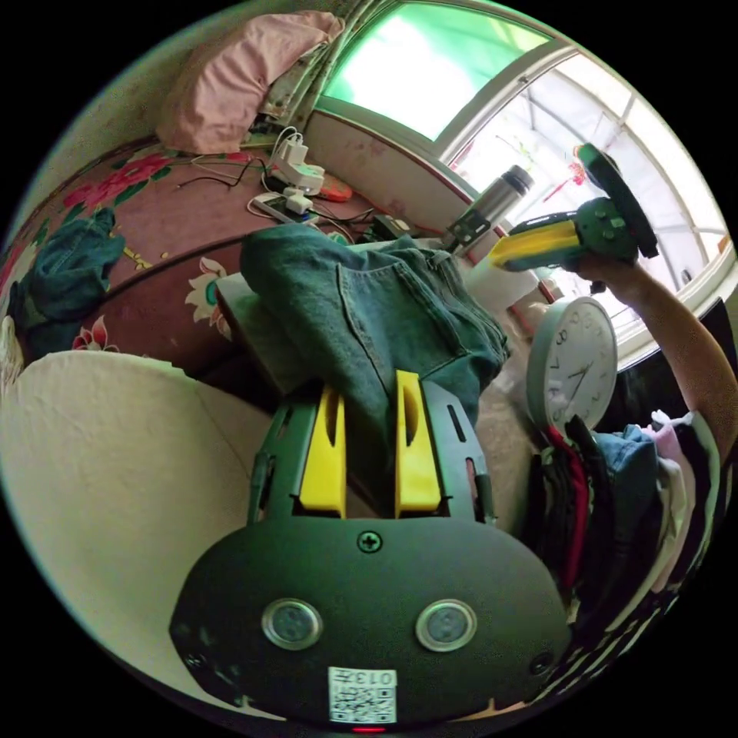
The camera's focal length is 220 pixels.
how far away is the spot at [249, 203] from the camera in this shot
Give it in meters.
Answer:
0.599 meters, roughly.
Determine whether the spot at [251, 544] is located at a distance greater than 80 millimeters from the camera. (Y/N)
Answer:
N.
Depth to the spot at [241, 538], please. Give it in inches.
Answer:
The camera is 1.7 inches from the spot at [241, 538].
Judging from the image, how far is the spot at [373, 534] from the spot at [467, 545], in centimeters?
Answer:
Best guess: 2.6 centimeters.
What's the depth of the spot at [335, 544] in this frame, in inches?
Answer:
Roughly 1.8 inches from the viewpoint.
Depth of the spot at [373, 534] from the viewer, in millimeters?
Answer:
49 millimeters, roughly.
